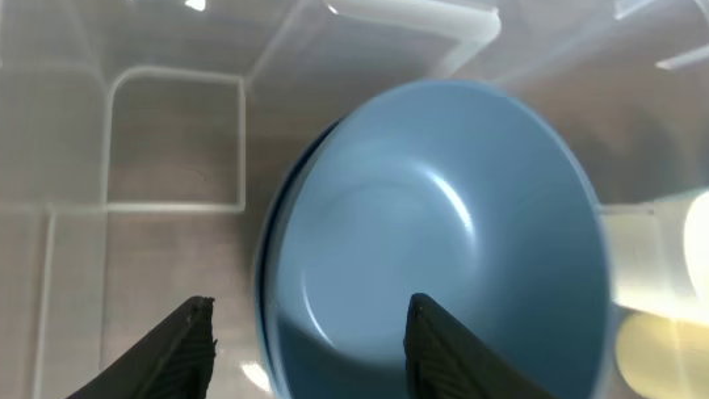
How far is the container at x=167, y=51 laterally from where the fingertips are?
a: right by 6.4 cm
b: left by 6.4 cm
b
how far till the fingertips are even with the container at x=167, y=51
a: 13.9 cm
b: 58.4 cm
c: 28.4 cm
a
Robot self-check: advance 17 cm in gripper direction; still short of the blue bowl at x=435, y=204?
a: No
b: Yes
a
Up or down from the gripper's aim in the wrist cam: how far to the container at x=167, y=51?
a: up by 3.1 cm
b: down by 3.1 cm
a
Should the jaws be shifted right to match up with the blue bowl at x=435, y=204?
a: No
b: Yes
b
